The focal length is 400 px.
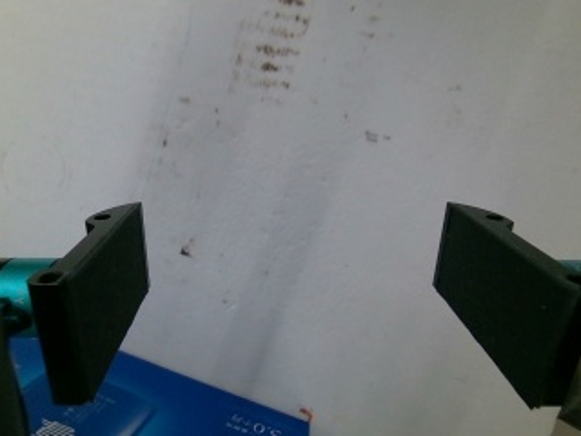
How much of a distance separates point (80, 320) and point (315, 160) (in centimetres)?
20.8

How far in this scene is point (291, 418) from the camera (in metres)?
0.262

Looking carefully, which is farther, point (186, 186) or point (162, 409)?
point (186, 186)

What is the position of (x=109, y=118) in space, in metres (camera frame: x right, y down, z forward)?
(-0.126, -0.069, 0.266)

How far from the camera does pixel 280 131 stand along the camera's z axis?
26.1 centimetres

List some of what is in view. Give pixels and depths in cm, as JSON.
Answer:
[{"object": "carton", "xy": [173, 411], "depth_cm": 22.9}]

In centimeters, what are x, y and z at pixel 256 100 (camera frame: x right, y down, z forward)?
(-2.3, -7.8, 26.1)

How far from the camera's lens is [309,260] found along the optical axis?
26.3 centimetres

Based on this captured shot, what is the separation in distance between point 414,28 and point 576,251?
17.2cm

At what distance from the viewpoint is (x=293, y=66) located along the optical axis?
26.0cm

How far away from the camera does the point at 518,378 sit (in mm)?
80

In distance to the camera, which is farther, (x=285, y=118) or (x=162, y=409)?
(x=285, y=118)

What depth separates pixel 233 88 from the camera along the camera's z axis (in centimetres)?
26.2

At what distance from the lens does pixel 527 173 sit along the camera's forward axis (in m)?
0.257

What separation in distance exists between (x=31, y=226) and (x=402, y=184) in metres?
0.260

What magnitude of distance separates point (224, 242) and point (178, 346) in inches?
3.13

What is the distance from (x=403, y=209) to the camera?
26.0 cm
